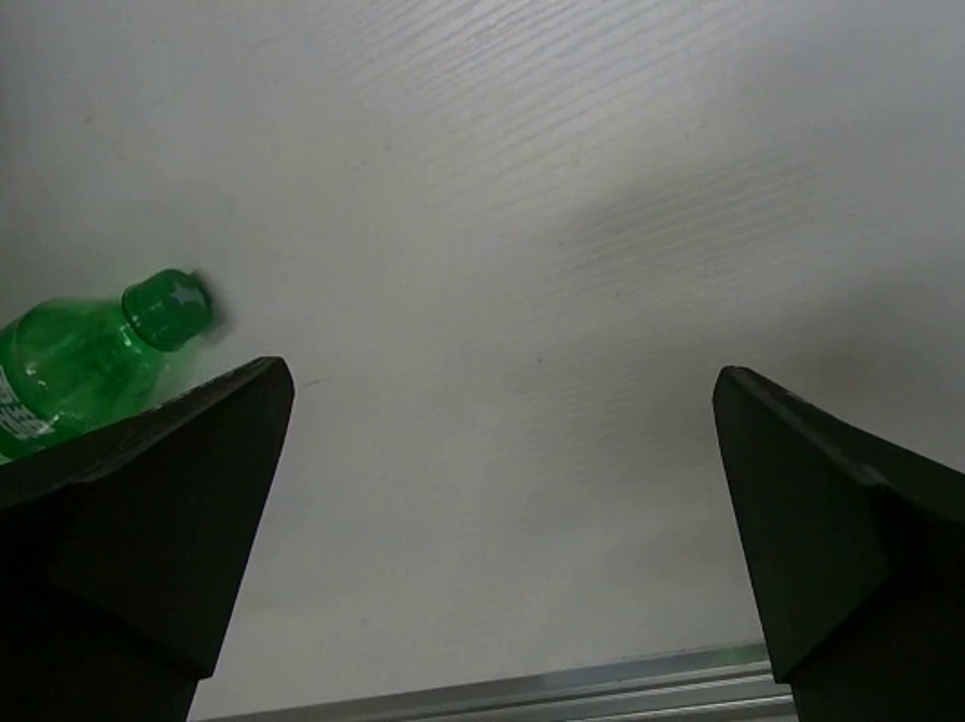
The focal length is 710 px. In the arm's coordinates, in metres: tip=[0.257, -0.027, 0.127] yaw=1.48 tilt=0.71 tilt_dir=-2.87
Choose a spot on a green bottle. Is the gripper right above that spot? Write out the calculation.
Green bottle: at (78, 366)
Where the gripper would land: (607, 277)
Error right in the picture ≈ -0.209 m
Error up in the picture ≈ -0.043 m
Picture right, in the arm's axes = (cos(yaw), sin(yaw)) = (cos(1.48), sin(1.48)) = (0.091, 0.996)
Picture up, in the arm's axes = (-sin(yaw), cos(yaw)) = (-0.996, 0.091)
Move = error right × picture right + error up × picture up = -0.209 × (0.091, 0.996) + (-0.043) × (-0.996, 0.091) = (0.024, -0.212) m
Target = tip + move = (0.257, -0.027) + (0.024, -0.212) = (0.281, -0.239) m
Length of the move = √(0.024² + (-0.212)²) = 0.213 m
Lined up (within 0.02 m)? 0.213 ≥ 0.02, so no
